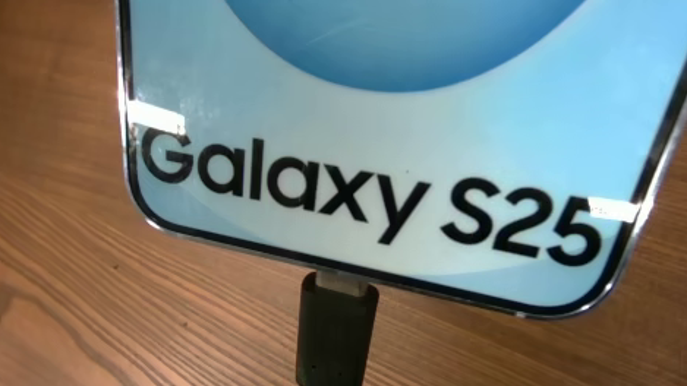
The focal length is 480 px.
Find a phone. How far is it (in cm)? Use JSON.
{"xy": [399, 132], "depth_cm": 5.9}
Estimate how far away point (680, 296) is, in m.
0.273
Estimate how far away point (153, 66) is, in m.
0.065
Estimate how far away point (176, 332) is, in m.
0.416
